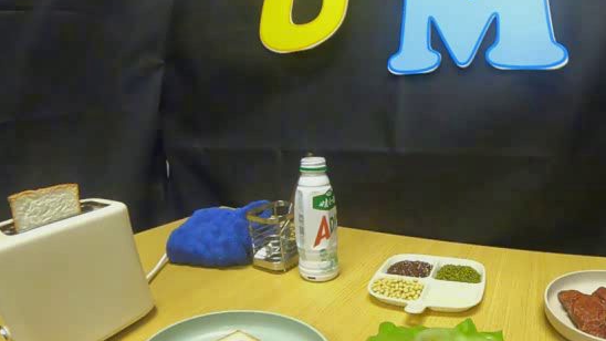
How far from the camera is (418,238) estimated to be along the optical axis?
707 millimetres

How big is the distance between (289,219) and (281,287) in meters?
0.133

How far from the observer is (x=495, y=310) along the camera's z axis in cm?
38.3

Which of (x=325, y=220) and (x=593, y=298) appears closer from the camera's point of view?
(x=593, y=298)

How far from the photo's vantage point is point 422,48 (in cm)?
66.1

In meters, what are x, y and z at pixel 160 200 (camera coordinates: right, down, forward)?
(-0.531, 0.109, 1.258)

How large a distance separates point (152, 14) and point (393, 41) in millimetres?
932

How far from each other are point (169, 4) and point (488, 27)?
1.123m

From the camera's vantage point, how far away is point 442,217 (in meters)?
0.680

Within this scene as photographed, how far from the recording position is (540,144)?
549 mm

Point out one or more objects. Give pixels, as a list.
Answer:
- ruffled leafy greens (414, 338)
- toaster (62, 281)
- toast slice (44, 206)

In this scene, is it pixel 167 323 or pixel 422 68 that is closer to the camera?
pixel 167 323

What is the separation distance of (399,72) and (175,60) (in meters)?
0.830

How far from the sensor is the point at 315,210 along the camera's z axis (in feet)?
1.728

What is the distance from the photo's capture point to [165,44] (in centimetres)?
119.5

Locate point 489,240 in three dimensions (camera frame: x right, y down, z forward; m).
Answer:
(0.362, 0.158, 0.632)

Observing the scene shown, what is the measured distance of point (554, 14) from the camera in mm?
492

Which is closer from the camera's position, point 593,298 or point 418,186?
point 593,298
